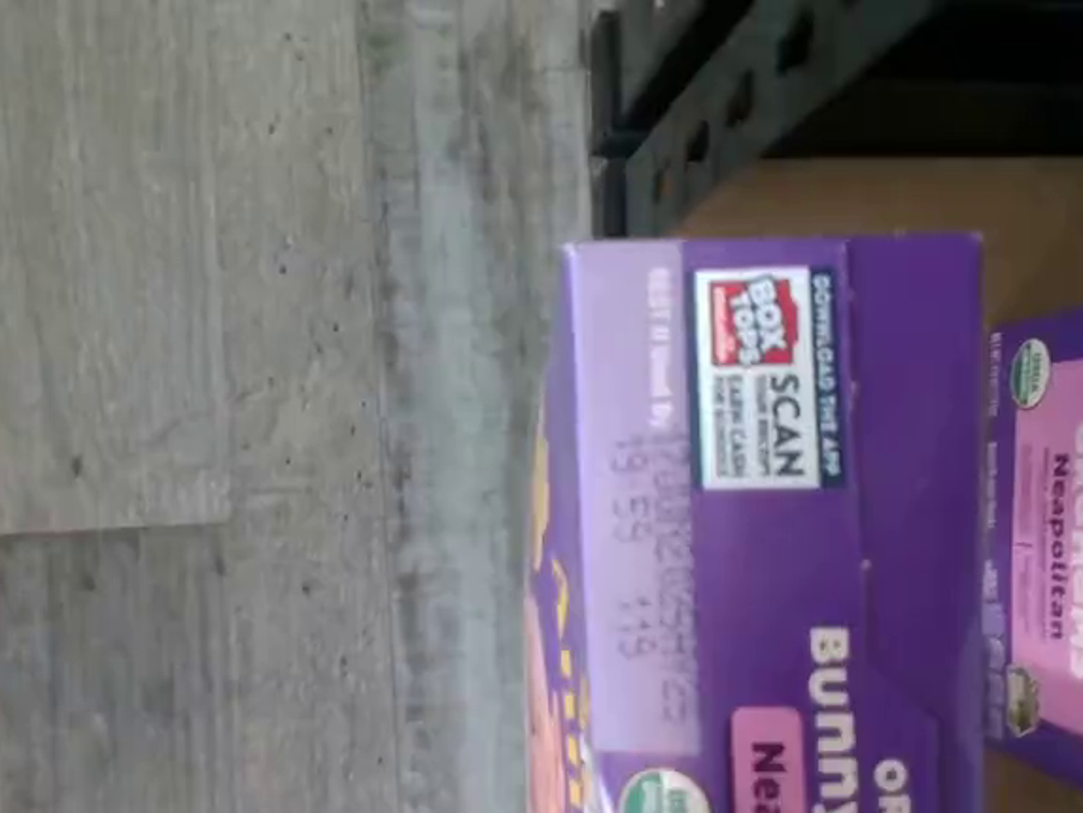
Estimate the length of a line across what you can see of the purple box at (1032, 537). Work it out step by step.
Physical span: about 13.3 cm
Edges: (1032, 320), (1032, 762)
Apparent span = 762 - 320 = 442 px
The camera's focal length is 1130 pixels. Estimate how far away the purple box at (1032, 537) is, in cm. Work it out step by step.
Distance from the camera = focal length * physical span / apparent span = 1130 * 13.3 / 442 = 34.0 cm
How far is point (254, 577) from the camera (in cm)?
42.1
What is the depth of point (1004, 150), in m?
0.354
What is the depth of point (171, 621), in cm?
41.7
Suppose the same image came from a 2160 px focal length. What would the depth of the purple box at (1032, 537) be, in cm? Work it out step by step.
Distance from the camera = focal length * physical span / apparent span = 2160 * 13.3 / 442 = 65.0 cm
